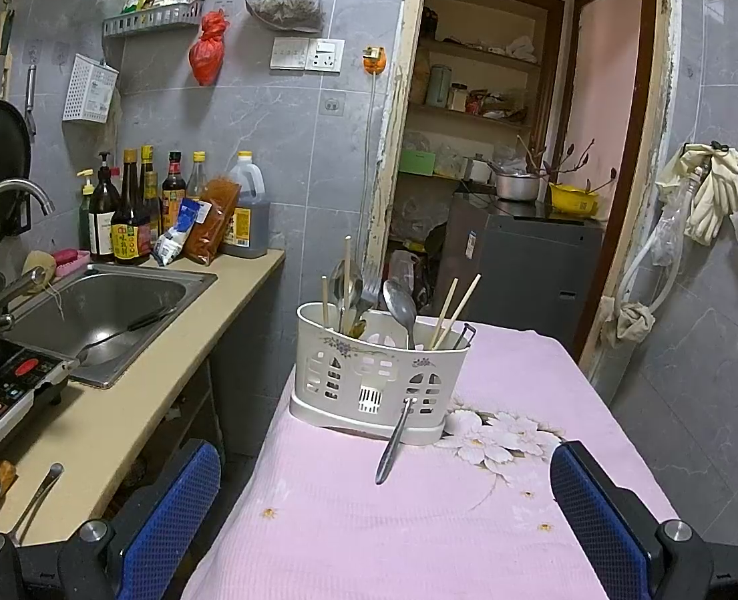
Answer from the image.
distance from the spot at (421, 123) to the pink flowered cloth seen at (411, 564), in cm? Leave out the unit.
222.4
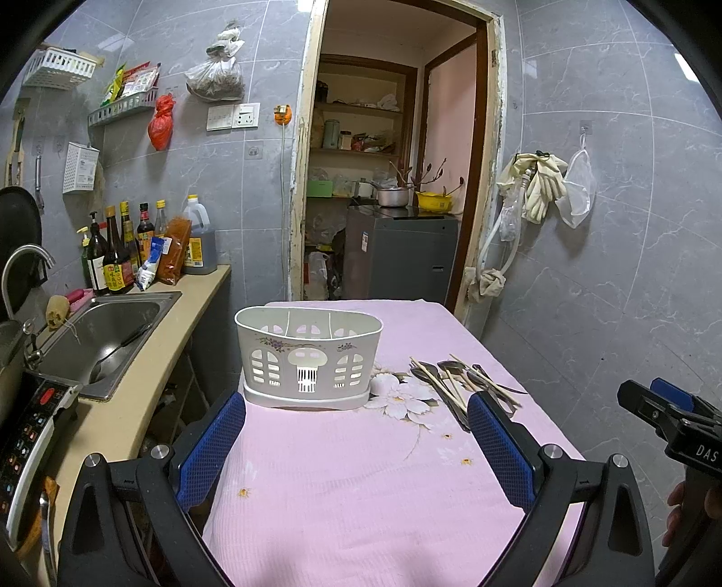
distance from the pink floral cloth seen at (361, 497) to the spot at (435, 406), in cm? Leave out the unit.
18.8
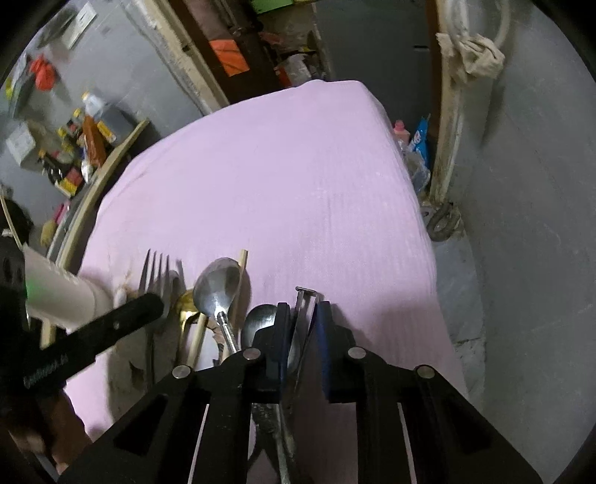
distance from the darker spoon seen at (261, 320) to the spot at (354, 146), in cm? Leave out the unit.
15.6
